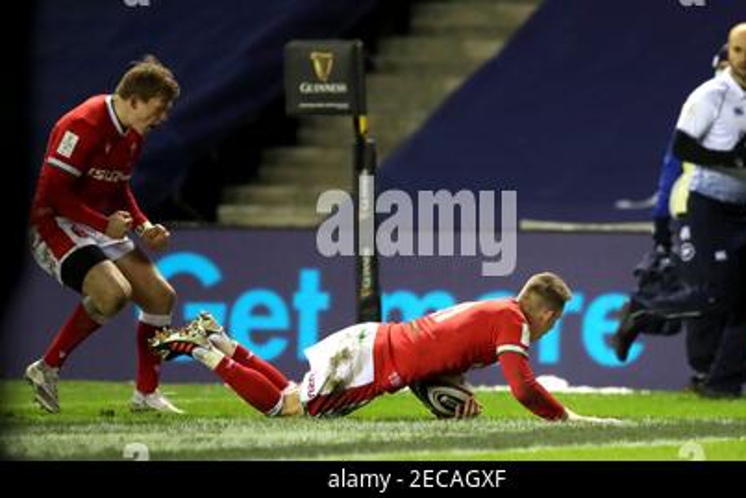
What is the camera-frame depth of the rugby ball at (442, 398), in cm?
1912.5
